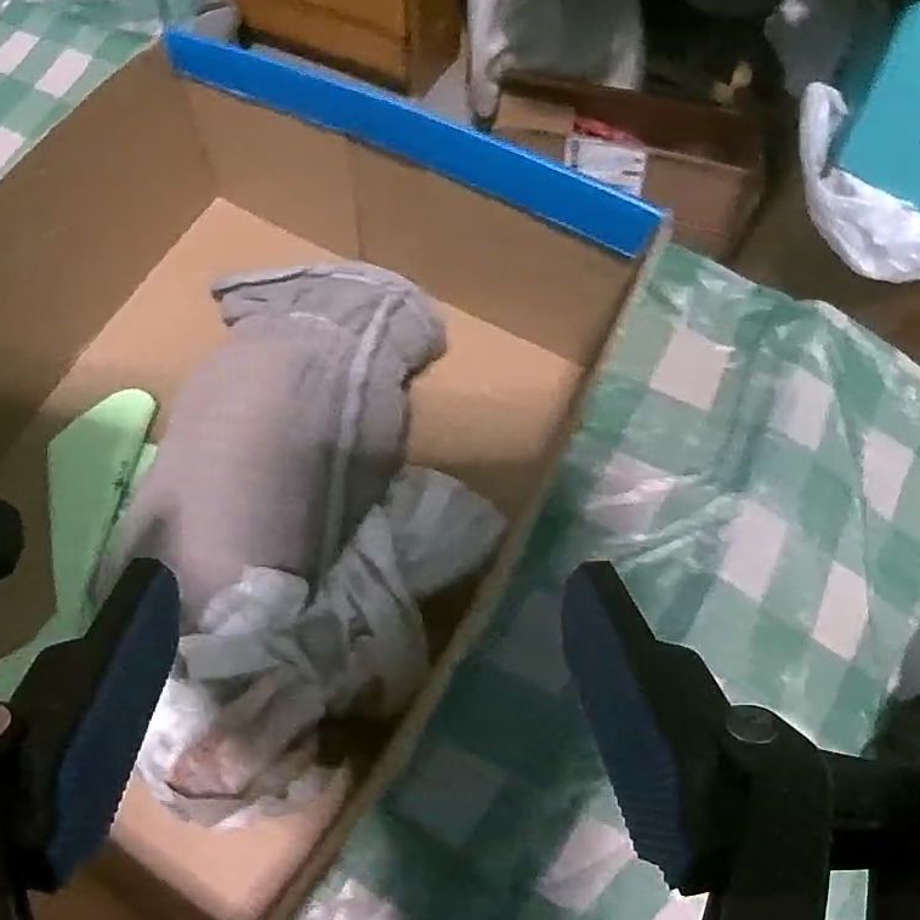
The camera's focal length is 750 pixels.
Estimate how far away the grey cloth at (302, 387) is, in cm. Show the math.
Actual span ≈ 12.7 cm
Opposite edges: (218, 592), (353, 264)
Span in pixels = √((353 - 218)² + (592 - 264)²) = 355 px
Distance from the camera = focal length · actual span / span in pixels = 750 · 12.7 / 355 = 26.8 cm
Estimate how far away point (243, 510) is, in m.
0.250
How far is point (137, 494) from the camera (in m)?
0.265
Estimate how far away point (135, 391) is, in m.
0.326
